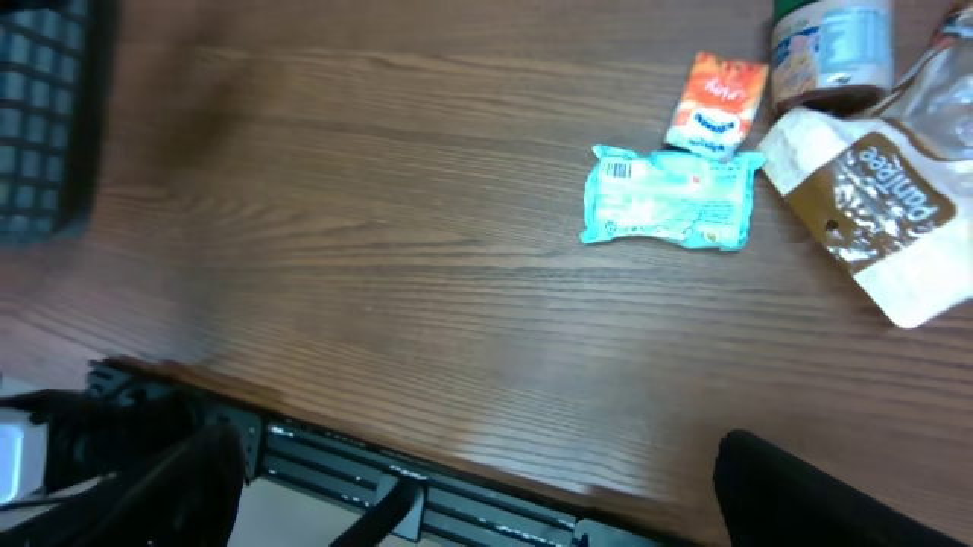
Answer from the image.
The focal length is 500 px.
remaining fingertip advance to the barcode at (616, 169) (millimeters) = 305
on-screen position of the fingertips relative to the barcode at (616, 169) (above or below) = below
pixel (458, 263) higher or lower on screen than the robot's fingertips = higher
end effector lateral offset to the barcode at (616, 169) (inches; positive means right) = 4.0
